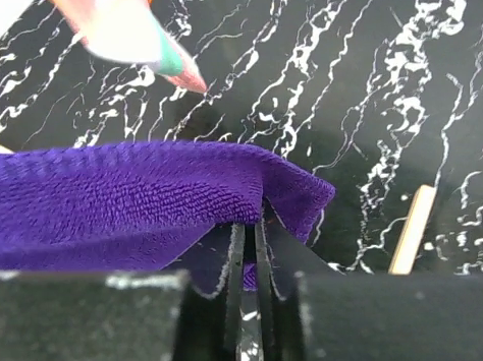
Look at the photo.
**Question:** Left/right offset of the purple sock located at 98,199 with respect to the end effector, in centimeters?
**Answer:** left by 5.2 centimeters

